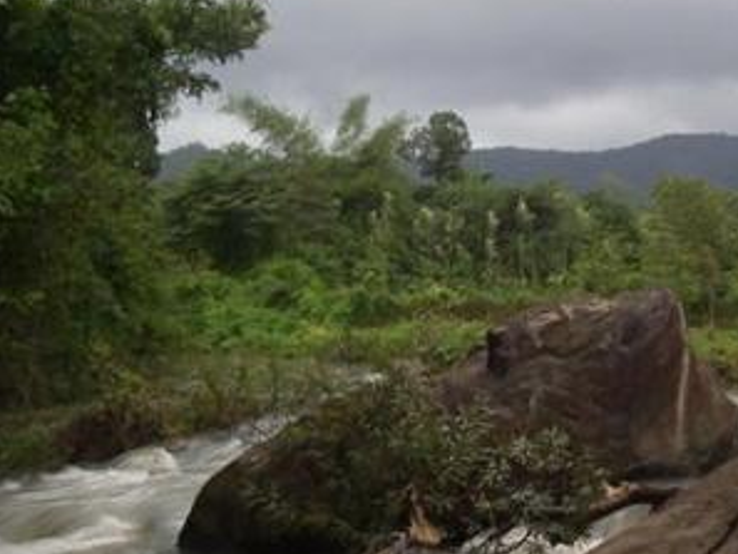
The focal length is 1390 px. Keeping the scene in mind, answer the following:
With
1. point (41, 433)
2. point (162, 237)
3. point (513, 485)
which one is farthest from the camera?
point (162, 237)

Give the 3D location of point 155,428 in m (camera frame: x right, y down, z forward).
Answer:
(-2.06, 1.47, 13.67)

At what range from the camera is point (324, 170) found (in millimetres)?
34654

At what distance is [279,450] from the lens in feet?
31.3

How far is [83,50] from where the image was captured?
57.9 feet

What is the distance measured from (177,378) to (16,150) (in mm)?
2964

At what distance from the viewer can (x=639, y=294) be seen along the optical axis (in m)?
10.4

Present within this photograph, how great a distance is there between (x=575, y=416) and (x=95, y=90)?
10.2m

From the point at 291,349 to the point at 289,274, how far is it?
7.42 metres

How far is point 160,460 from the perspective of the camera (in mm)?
12942

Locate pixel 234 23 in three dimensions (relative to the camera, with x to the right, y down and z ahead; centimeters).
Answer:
(-187, -356, 2002)

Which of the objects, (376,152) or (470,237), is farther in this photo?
(376,152)

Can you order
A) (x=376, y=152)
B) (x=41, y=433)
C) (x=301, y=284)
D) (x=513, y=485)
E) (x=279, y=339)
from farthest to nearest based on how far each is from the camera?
(x=376, y=152)
(x=301, y=284)
(x=279, y=339)
(x=41, y=433)
(x=513, y=485)

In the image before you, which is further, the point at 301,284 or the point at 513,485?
the point at 301,284

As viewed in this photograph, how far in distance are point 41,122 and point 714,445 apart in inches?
325

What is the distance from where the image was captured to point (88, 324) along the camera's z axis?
15.8 m

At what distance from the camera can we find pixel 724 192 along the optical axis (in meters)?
22.6

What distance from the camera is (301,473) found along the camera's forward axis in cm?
945

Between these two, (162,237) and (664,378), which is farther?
(162,237)

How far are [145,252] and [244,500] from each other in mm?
7883

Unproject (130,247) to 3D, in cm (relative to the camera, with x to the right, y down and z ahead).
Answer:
(-276, -34, 1658)

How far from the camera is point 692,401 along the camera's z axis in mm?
10073

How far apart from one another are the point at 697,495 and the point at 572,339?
2.87 m
